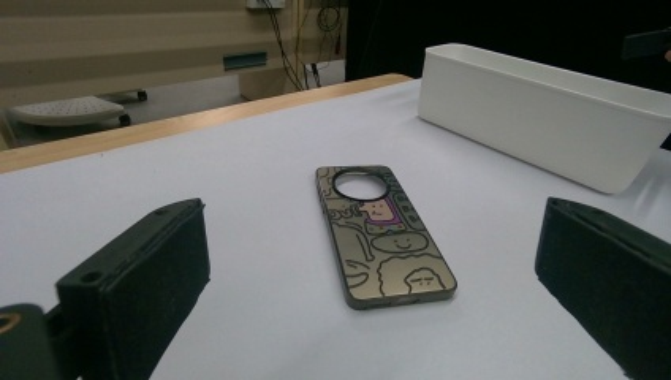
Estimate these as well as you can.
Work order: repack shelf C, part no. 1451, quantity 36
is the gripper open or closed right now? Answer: The gripper is open.
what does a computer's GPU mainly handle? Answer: graphics and parallel computation
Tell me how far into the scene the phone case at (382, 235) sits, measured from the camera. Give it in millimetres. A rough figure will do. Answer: roughly 269 mm
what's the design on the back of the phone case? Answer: cartoon doodles with faces
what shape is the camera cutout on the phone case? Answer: round, a circle
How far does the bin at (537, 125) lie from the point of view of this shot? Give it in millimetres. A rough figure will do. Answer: roughly 384 mm
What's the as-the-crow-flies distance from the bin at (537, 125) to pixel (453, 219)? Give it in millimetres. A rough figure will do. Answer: roughly 172 mm
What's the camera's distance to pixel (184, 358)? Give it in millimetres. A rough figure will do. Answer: roughly 188 mm
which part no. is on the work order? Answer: 1451
